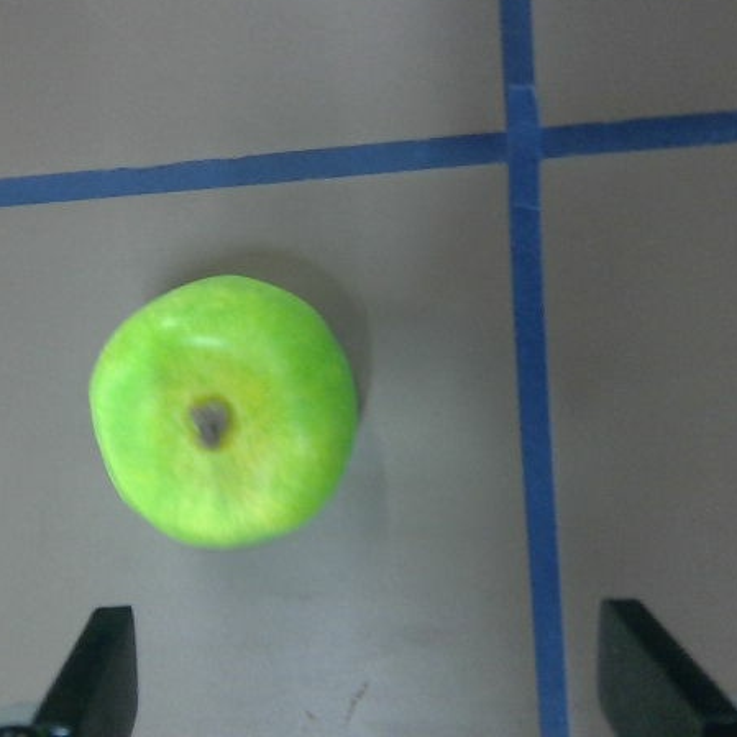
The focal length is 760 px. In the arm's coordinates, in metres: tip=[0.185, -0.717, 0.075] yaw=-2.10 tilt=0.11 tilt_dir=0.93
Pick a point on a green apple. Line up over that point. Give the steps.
Green apple: pixel (224, 396)
Where the gripper would land: (371, 498)
Gap right in the picture ≈ -0.040 m
Gap up in the picture ≈ 0.039 m
Picture right, in the arm's axes = (cos(yaw), sin(yaw)) = (cos(-2.10), sin(-2.10)) = (-0.505, -0.863)
Picture up, in the arm's axes = (-sin(yaw), cos(yaw)) = (0.863, -0.505)
Move = gap right * picture right + gap up * picture up = -0.040 * (-0.505, -0.863) + 0.039 * (0.863, -0.505) = (0.054, 0.015) m
Goal = tip + move = (0.185, -0.717) + (0.054, 0.015) = (0.239, -0.702) m
Distance to move = sqrt(0.054^2 + 0.015^2) = 0.056 m
Already lined up (within 0.02 m)? 0.056 >= 0.02, so no
